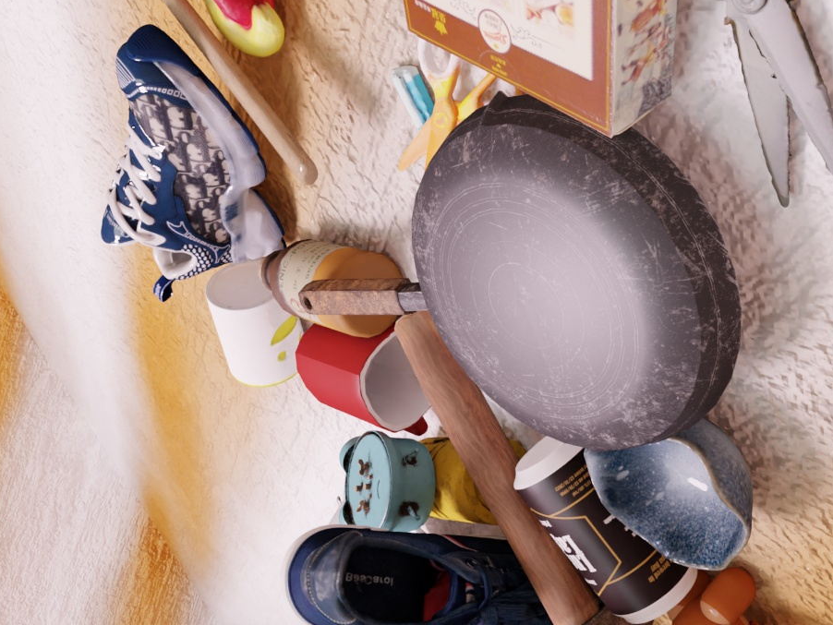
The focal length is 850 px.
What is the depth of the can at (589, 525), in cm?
58.6
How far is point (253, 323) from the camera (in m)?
0.809
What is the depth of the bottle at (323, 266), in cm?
70.9
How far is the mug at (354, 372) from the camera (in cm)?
72.8
